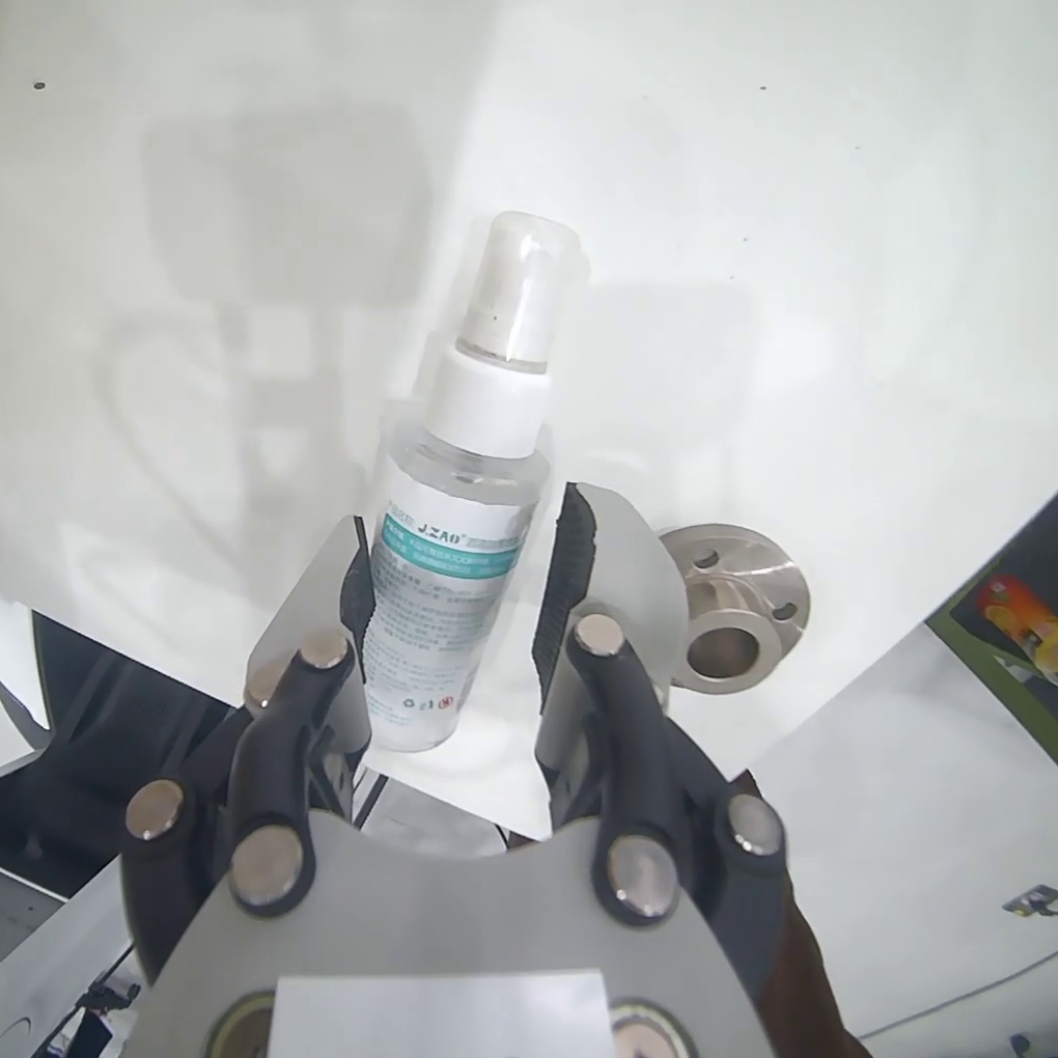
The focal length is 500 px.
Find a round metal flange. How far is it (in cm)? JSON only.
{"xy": [749, 603], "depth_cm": 13.2}
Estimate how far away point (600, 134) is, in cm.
10.5
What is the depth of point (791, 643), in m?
0.141
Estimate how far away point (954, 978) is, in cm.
125.0
